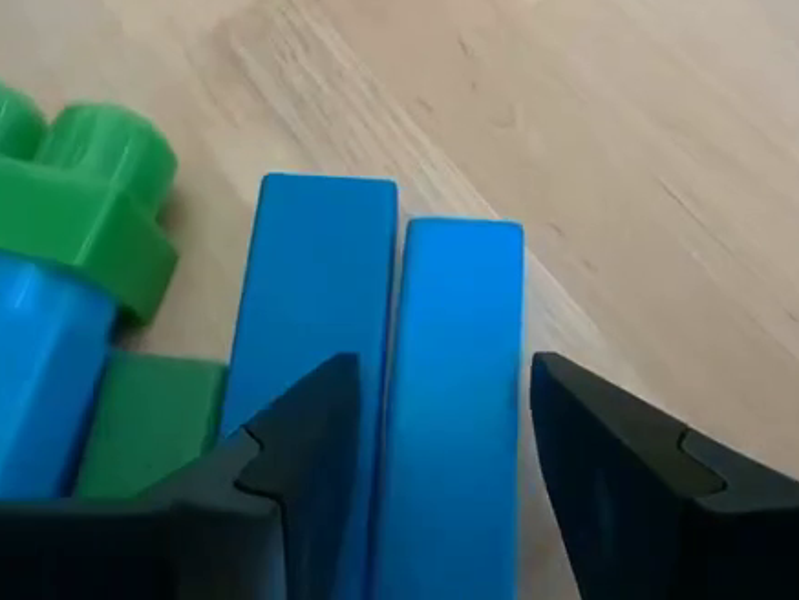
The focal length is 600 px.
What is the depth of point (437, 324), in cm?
11.4
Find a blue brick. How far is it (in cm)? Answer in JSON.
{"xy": [456, 381], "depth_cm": 11.0}
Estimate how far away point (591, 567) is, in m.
0.082
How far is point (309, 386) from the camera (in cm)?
8.9
